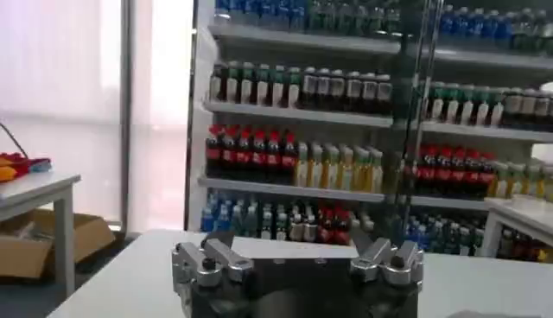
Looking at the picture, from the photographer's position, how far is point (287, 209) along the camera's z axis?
59.53 inches

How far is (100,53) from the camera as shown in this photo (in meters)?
1.86

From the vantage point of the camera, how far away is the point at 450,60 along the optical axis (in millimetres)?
1385

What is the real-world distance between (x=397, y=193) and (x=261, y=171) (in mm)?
626

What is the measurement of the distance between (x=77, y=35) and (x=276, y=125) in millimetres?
1456

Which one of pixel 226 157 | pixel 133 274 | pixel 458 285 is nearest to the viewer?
pixel 133 274

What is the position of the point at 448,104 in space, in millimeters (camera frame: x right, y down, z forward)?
(817, -276, 1358)

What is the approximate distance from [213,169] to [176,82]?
846mm

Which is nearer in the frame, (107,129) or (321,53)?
(321,53)

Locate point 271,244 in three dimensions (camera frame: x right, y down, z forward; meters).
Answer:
(-0.012, 0.170, 0.591)

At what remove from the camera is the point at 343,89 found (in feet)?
4.42

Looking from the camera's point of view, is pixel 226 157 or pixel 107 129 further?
pixel 107 129

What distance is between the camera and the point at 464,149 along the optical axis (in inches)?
58.49

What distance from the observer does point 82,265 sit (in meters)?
1.70

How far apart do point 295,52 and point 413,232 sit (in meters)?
1.12

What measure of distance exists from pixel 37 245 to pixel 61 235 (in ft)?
2.71

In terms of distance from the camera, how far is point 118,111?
1.92 metres

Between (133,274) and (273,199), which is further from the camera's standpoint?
(273,199)

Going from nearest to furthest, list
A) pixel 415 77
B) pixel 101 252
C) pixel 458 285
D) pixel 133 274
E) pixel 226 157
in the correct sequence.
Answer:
pixel 133 274, pixel 458 285, pixel 415 77, pixel 226 157, pixel 101 252

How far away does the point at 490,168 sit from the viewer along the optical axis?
138.0cm

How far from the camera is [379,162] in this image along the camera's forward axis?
136.0cm

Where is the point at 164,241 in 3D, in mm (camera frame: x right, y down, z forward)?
(-224, 156, 563)

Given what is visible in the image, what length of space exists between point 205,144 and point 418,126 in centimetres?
95.6
